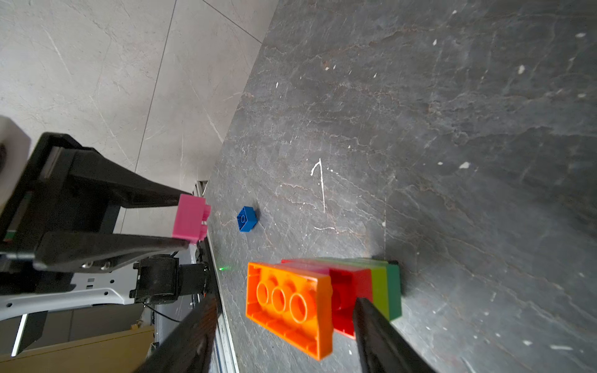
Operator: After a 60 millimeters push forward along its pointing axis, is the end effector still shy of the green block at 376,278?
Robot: no
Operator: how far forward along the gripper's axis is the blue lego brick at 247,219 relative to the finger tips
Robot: The blue lego brick at 247,219 is 24.0 centimeters ahead.
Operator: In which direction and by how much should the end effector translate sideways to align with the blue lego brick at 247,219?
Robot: My estimate is 7.4 centimeters to the left.
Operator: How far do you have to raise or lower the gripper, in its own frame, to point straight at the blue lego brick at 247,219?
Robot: It's 12.3 centimeters down in the gripper's frame.
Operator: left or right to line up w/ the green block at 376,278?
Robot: Right, I think.
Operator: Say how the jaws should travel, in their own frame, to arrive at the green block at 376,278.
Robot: Shift 5.5 centimeters to the right, 2.1 centimeters down and 3.3 centimeters forward.
